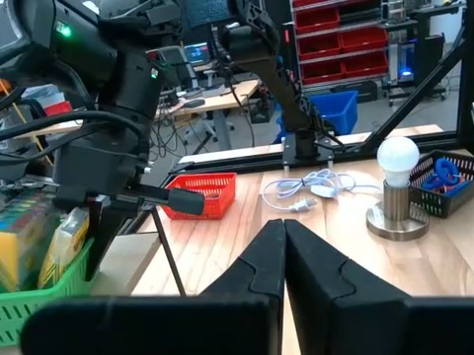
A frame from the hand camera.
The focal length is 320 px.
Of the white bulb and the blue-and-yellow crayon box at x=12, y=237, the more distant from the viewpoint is the white bulb.
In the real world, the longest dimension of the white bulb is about 7.6 centimeters.
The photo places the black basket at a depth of 51.6 centimeters.
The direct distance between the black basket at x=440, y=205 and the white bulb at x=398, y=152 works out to 13.0 centimeters.
